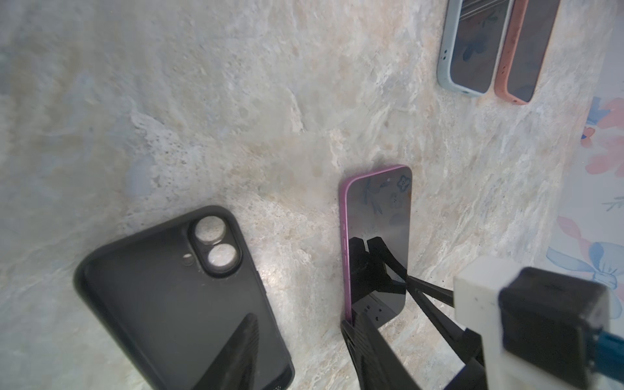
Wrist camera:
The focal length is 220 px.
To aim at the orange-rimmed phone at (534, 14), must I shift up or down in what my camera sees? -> It's up.
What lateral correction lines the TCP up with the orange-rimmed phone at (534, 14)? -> Roughly 233 millimetres to the right.
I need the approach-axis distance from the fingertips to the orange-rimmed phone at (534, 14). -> 212 millimetres ahead.
